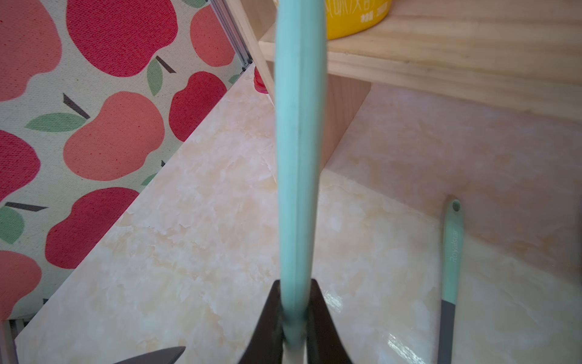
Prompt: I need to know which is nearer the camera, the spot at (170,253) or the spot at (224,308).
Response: spot at (224,308)

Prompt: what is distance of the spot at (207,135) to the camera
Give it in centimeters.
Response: 45.5

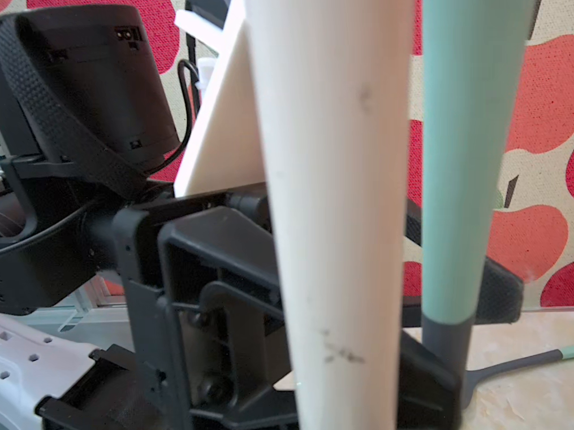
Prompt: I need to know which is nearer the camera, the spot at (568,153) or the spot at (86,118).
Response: spot at (86,118)

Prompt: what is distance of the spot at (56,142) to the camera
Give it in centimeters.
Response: 14.5

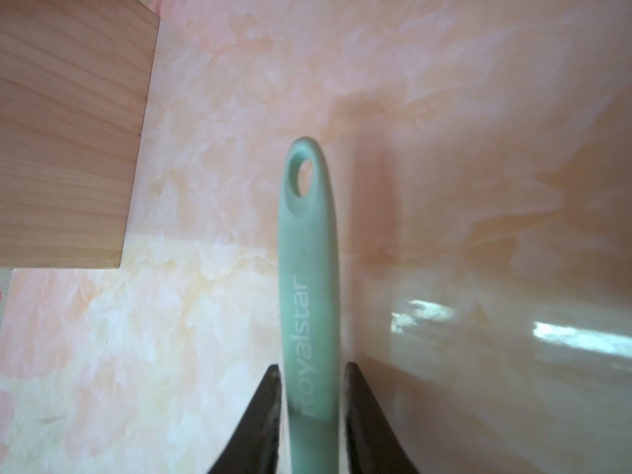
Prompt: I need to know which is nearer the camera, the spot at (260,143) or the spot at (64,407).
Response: spot at (260,143)

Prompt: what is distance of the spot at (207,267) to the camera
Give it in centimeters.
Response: 15.0

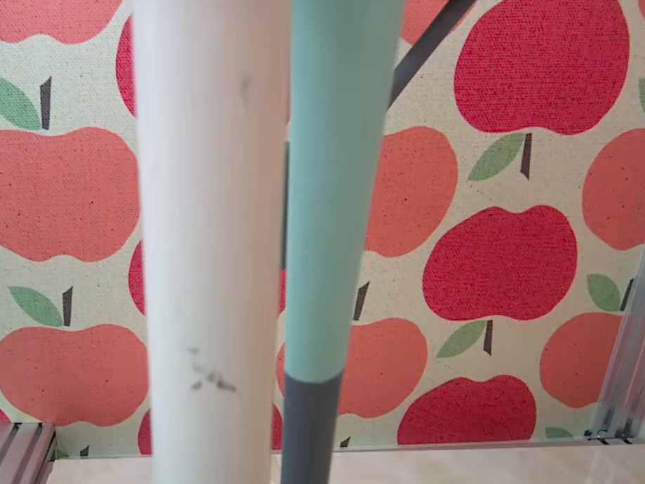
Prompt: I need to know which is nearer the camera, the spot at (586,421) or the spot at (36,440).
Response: spot at (36,440)

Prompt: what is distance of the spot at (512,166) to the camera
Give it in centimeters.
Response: 59.3

